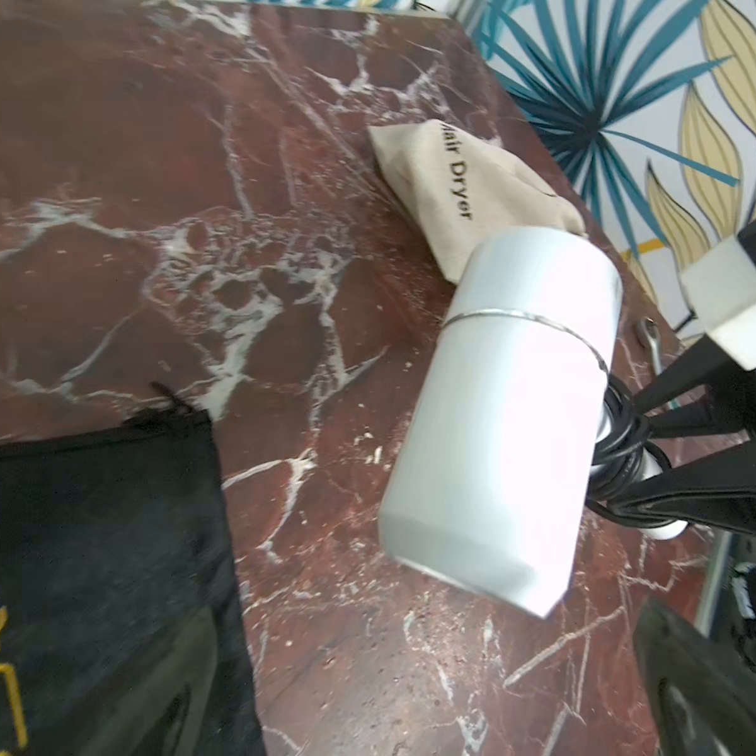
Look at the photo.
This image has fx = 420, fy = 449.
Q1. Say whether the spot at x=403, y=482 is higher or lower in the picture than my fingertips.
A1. higher

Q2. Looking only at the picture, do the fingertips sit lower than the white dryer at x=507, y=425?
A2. yes

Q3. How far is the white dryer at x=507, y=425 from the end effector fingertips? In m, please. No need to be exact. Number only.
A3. 0.05

